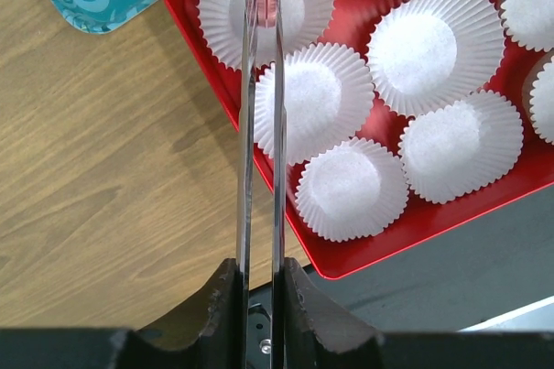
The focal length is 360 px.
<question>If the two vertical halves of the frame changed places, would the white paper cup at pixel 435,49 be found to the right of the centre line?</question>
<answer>No</answer>
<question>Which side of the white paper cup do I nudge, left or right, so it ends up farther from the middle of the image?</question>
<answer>Left</answer>
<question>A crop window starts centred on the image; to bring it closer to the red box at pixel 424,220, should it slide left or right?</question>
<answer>Right</answer>
